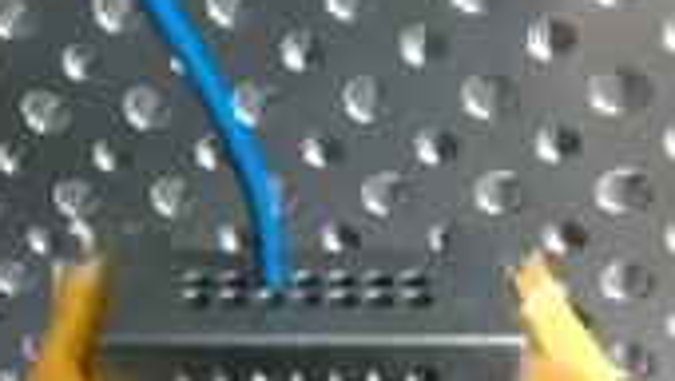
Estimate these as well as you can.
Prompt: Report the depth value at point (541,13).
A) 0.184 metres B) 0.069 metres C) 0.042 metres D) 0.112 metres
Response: A) 0.184 metres

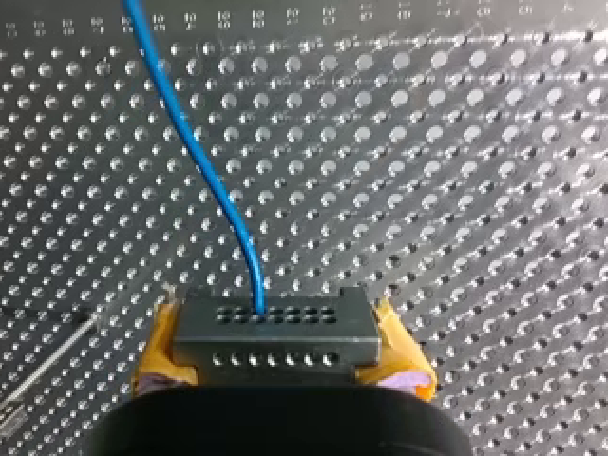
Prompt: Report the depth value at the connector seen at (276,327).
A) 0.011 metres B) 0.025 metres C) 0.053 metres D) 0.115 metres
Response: D) 0.115 metres

